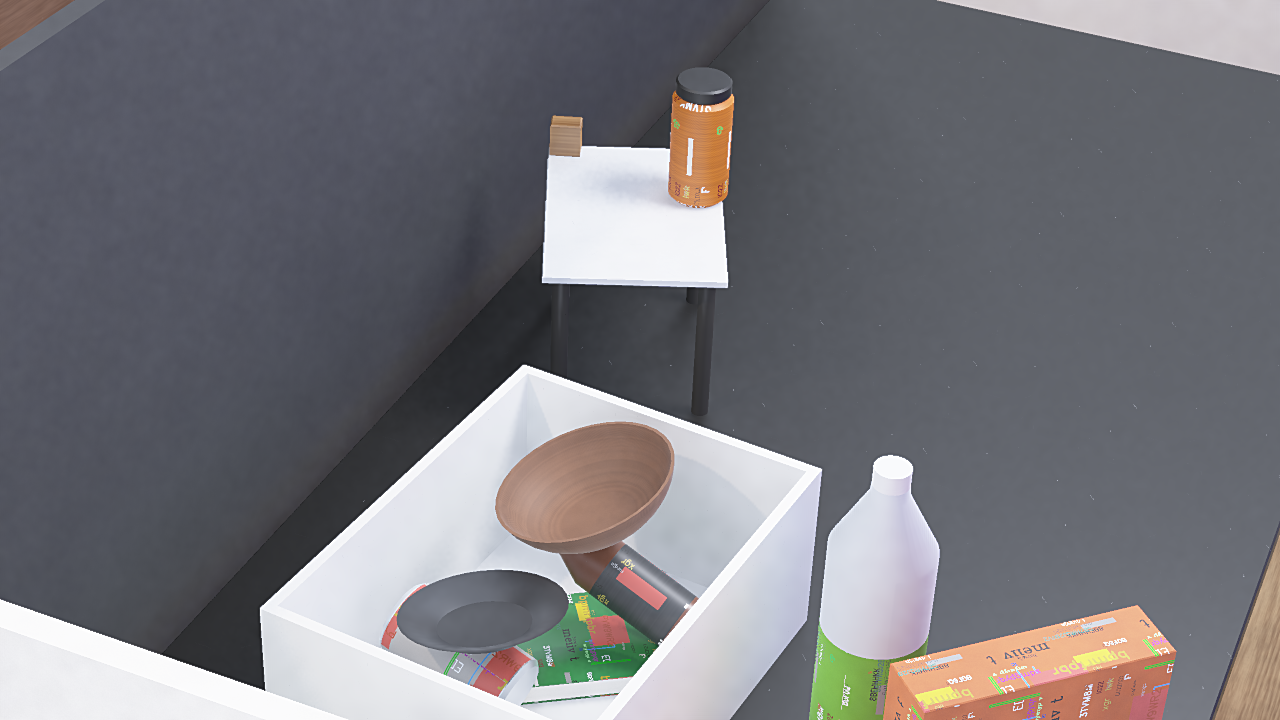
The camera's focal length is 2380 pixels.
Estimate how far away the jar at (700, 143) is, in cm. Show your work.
Physical span ≈ 14.1 cm
Edge pixels: (697, 207), (704, 67)
Apparent span = √((704 - 697)² + (207 - 67)²) = 140 px
Distance = focal length · physical span / apparent span = 2380 · 14.1 / 140 = 239.7 cm
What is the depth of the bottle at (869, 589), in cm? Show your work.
Physical span ≈ 8.6 cm
Edge pixels: (823, 584), (933, 596)
Apparent span = √((933 - 823)² + (596 - 584)²) = 111 px
Distance = focal length · physical span / apparent span = 2380 · 8.6 / 111 = 184.4 cm
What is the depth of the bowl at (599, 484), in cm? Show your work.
Physical span ≈ 15.8 cm
Edge pixels: (501, 522), (673, 456)
Apparent span = √((673 - 501)² + (522 - 456)²) = 184 px
Distance = focal length · physical span / apparent span = 2380 · 15.8 / 184 = 204.4 cm
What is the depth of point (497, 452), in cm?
215.2
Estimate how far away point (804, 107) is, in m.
2.957
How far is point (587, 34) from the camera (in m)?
2.734
